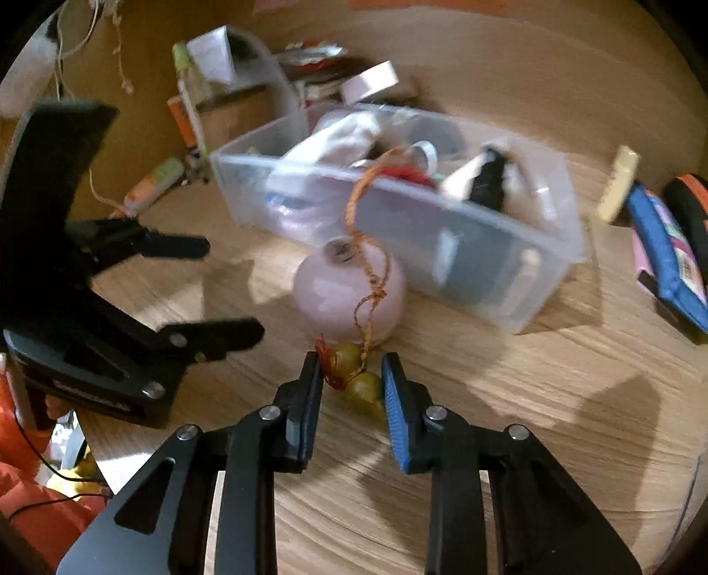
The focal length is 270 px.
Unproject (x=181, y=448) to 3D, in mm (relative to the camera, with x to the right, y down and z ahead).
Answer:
(-47, 43, 57)

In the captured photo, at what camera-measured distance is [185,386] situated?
0.140 m

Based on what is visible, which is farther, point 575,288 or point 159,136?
point 159,136

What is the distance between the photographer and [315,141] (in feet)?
0.520

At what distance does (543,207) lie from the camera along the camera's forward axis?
140 mm

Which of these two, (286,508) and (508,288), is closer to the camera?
(286,508)

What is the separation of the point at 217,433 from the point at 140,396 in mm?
29

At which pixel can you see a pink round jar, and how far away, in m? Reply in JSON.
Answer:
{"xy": [350, 288], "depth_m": 0.127}

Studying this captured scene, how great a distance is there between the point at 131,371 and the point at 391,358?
0.105 metres

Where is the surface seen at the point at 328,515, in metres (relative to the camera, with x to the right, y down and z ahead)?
(-0.010, 0.101, 0.094)

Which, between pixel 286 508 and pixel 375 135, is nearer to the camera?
pixel 286 508

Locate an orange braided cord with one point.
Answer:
[354, 208]

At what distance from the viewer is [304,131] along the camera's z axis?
0.247 m

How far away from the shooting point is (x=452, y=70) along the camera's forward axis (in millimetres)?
237

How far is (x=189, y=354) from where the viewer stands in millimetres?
96

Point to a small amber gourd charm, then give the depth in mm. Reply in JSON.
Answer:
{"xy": [356, 385], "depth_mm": 111}

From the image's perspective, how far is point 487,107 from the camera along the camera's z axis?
0.825 ft

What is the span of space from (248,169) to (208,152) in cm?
22.6

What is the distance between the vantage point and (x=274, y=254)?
0.208m

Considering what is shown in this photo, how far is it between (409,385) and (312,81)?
0.321m

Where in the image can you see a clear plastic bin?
(509, 283)
